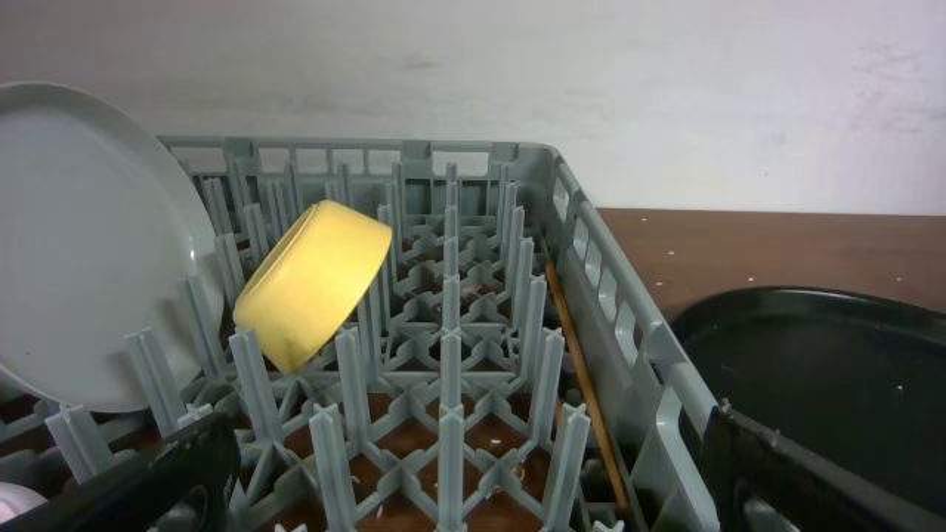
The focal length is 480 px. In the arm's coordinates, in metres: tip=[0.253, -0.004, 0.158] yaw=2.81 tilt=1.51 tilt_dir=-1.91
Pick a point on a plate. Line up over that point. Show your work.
Plate: at (82, 251)
Where the gripper would land: below the picture
Offset right in the picture ≈ -0.240 m
Offset up in the picture ≈ 0.192 m
Picture right, in the arm's axes = (cos(yaw), sin(yaw)) = (cos(2.81), sin(2.81)) = (-0.946, 0.326)
Picture up, in the arm's axes = (-sin(yaw), cos(yaw)) = (-0.326, -0.946)
Move = offset right × picture right + offset up × picture up = -0.240 × (-0.946, 0.326) + 0.192 × (-0.326, -0.946) = (0.164, -0.260) m
Target = tip + move = (0.253, -0.004) + (0.164, -0.260) = (0.417, -0.264) m
Length of the move = √(0.164² + (-0.260)²) = 0.307 m
Already lined up (within 0.02 m)? 0.307 ≥ 0.02, so no
